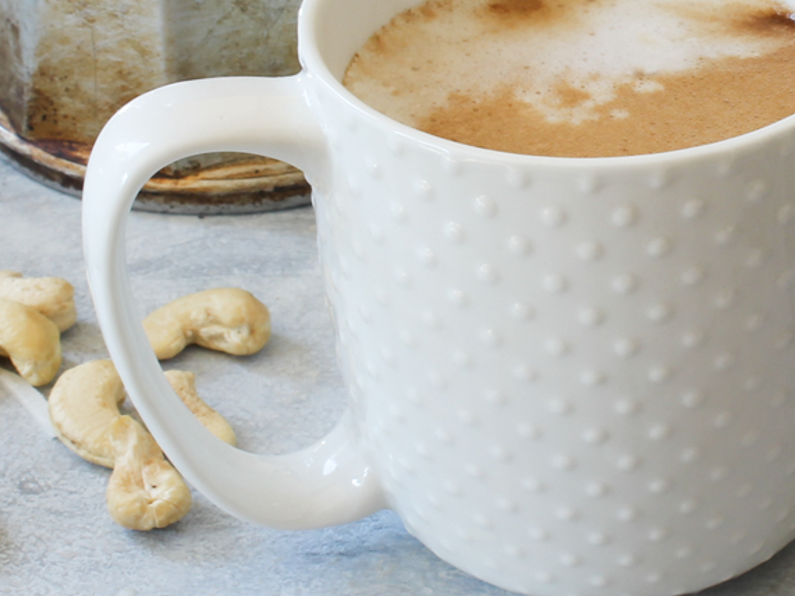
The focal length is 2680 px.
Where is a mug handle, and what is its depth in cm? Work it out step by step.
Pixel: (103, 238)
Edges: (163, 88), (270, 524)
Apparent size = √((270 − 163)² + (524 − 88)²) = 449 px
True size ≈ 6.5 cm
Distance = focal length × true size / apparent size = 2680 × 6.5 / 449 = 38.8 cm
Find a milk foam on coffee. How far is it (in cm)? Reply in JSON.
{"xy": [596, 61], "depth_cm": 41.1}
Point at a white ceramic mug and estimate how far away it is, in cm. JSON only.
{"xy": [552, 269], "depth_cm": 37.0}
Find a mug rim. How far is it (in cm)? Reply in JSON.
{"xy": [636, 159], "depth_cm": 36.2}
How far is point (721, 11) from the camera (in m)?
0.421
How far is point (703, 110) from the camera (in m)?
0.398
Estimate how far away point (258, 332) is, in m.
0.479
